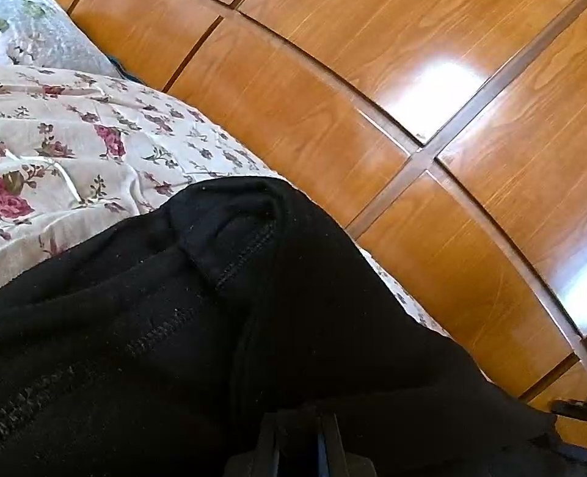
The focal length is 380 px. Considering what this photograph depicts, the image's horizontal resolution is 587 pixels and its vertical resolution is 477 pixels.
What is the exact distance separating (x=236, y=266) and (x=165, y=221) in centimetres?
5.4

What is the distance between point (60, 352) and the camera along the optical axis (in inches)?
3.29

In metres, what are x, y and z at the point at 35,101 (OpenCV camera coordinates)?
(-0.174, -0.106, 0.204)

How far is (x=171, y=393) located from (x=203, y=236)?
0.061 m

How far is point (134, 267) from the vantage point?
0.123 metres

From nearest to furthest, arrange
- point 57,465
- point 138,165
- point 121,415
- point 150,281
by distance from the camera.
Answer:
point 57,465 → point 121,415 → point 150,281 → point 138,165

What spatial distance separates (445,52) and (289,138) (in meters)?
0.258

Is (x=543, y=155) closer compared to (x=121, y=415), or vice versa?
(x=121, y=415)

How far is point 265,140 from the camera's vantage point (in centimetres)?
53.8

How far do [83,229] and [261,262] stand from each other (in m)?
0.079

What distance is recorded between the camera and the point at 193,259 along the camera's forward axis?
0.440 feet

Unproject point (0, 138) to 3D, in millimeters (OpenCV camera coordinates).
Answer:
(-149, -62, 147)

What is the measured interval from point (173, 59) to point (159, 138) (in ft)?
1.125

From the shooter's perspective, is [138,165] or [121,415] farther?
[138,165]

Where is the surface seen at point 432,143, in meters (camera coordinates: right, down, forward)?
(0.185, -0.136, 0.481)

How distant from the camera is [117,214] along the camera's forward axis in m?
0.166

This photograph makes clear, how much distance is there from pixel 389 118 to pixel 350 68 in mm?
90

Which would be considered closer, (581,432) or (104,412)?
(104,412)

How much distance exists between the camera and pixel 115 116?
277 millimetres

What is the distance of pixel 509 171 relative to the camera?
457 millimetres

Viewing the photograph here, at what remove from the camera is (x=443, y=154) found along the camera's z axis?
479 mm

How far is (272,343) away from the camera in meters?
0.117

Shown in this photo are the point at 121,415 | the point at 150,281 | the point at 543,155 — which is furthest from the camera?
the point at 543,155
